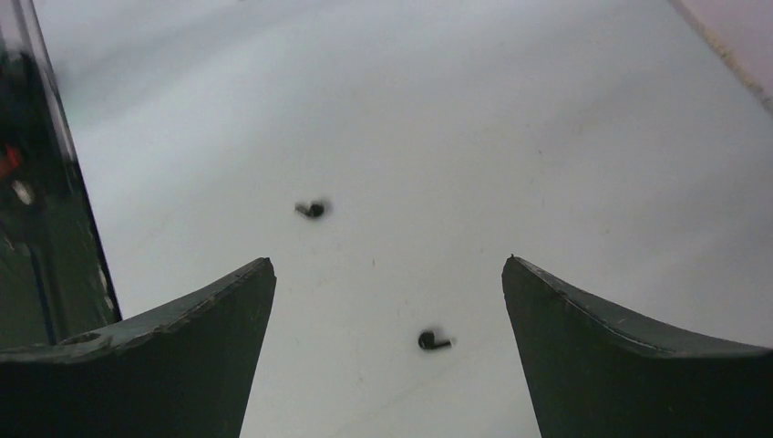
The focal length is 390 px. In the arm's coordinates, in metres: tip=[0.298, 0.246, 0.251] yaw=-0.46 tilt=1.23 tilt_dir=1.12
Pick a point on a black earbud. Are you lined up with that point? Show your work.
Black earbud: at (427, 344)
Spot straight below the gripper: (394, 322)
Gap right in the picture ≈ 0.030 m
Gap up in the picture ≈ -0.021 m
Picture right, in the arm's axes = (cos(yaw), sin(yaw)) = (cos(-0.46), sin(-0.46)) = (0.896, -0.444)
Picture up, in the arm's axes = (-sin(yaw), cos(yaw)) = (0.444, 0.896)
Move = gap right × picture right + gap up × picture up = 0.030 × (0.896, -0.444) + (-0.021) × (0.444, 0.896) = (0.018, -0.032) m
New position = tip + move = (0.298, 0.246) + (0.018, -0.032) = (0.316, 0.214) m
Distance to move = √(0.018² + (-0.032)²) = 0.037 m
Lined up (within 0.02 m)? 0.037 ≥ 0.02, so no
